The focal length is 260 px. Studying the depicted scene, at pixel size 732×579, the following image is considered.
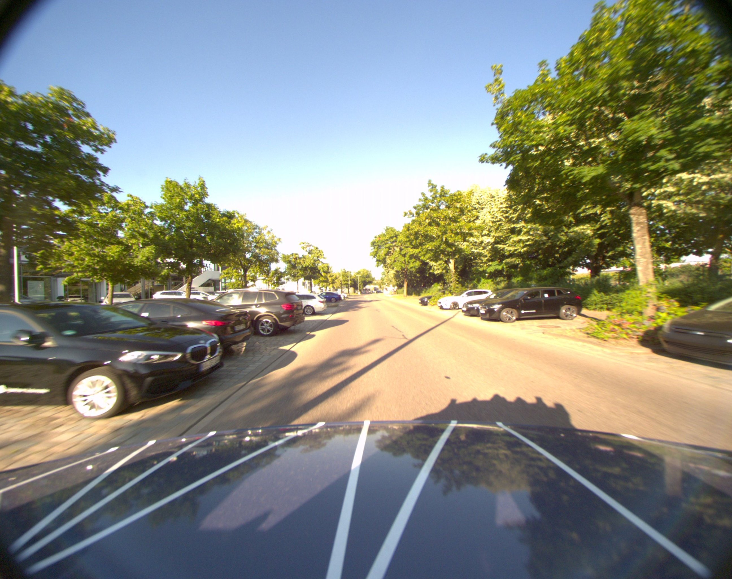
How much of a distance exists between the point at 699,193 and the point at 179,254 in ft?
77.2

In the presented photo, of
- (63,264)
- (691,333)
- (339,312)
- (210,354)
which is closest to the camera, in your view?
(210,354)

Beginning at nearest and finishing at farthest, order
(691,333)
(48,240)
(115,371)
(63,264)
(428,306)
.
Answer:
(115,371)
(691,333)
(48,240)
(63,264)
(428,306)

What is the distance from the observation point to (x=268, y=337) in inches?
343

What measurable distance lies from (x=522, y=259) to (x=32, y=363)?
2299 cm

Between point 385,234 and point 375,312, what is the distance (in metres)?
27.9

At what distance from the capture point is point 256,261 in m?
21.9

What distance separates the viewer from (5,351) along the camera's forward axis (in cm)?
359

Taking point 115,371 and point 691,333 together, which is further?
point 691,333

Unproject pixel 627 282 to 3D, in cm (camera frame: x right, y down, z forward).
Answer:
(1399, -54, 1383)

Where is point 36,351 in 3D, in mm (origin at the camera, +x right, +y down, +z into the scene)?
(-4096, 729, 3178)

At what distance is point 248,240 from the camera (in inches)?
898

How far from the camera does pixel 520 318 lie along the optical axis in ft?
37.9

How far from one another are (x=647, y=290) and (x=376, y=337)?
25.9 feet

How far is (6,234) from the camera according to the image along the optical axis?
23.9ft

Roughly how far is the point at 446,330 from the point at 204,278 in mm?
37024

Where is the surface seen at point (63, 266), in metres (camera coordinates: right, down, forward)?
(-16.44, -1.39, 13.88)

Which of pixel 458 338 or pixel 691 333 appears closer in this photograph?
pixel 691 333

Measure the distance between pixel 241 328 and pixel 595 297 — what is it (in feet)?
57.0

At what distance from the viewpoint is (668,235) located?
13.8 metres

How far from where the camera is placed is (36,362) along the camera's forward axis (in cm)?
318

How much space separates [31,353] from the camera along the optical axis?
3164mm

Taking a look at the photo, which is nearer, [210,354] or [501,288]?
[210,354]
